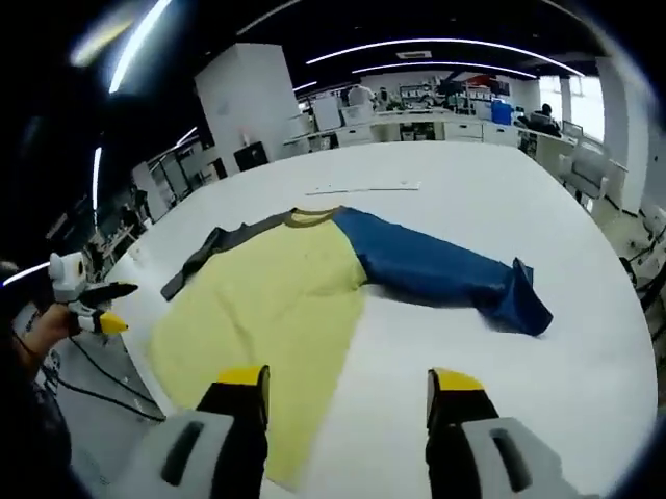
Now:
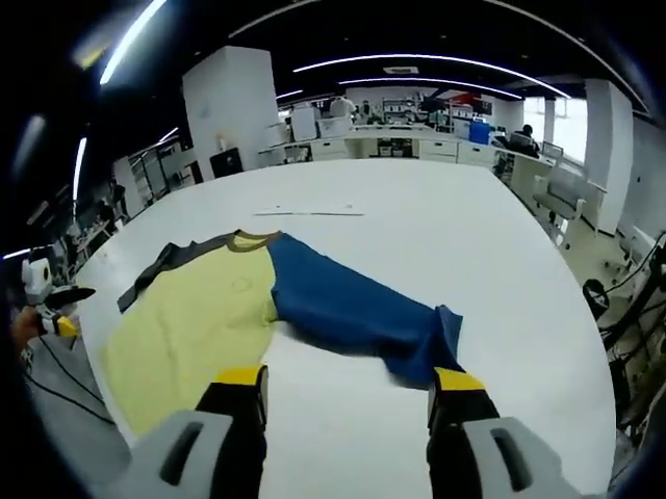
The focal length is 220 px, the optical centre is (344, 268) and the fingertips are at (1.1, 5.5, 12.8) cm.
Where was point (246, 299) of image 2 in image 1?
[325, 268]
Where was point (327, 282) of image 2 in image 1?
[408, 245]
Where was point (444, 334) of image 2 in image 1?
[527, 280]
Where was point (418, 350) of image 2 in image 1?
[506, 298]
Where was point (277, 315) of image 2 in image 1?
[366, 278]
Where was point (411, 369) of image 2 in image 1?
[504, 315]
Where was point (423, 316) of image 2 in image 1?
[501, 269]
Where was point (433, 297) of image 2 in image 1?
[501, 254]
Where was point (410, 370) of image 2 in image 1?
[503, 316]
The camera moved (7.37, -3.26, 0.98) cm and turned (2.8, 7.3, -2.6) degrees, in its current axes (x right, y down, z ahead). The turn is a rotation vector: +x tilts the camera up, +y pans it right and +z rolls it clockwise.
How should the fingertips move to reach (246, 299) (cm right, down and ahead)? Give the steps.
Same point in image 1: (325, 268)
Lens distortion: too large to triangulate
Estimated depth ≈ 28.8 cm
Right of the camera ≈ -13.9 cm
Down from the camera ≈ 4.4 cm
Offset = (right, down, depth) - fingertips = (-13.9, 4.4, 28.8) - (1.1, 5.5, 12.8) = (-15.0, -1.1, 16.0) cm
Between the fingers? no
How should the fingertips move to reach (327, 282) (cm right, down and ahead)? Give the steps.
Same point in image 1: (408, 245)
Lens distortion: small
Without the rotation = (408, 245) rotated by (-2.8, -7.3, 2.6) degrees = (379, 259)
Shift in x = 379 - 327 = 52 px
Pixels from centre = 379 - 344 = 35 px
Depth = (focal length × move right - pixels from centre × move ahead) / shift = (220 × 7.37 - 35 × 0.98) / 52 = (1621.4 - 34.3) / 52 = 1587.1 / 52 = 30.5 cm
Right of the camera = (x - centre x) × depth / focal length = (327 - 344) × 30.5 / 220 = -2.4 cm
Down from the camera = (y - centre y) × depth / focal length = (282 - 268) × 30.5 / 220 = 1.9 cm
Offset = (right, down, depth) - fingertips = (-2.4, 1.9, 30.5) - (1.1, 5.5, 12.8) = (-3.5, -3.6, 17.7) cm
Between the fingers? no
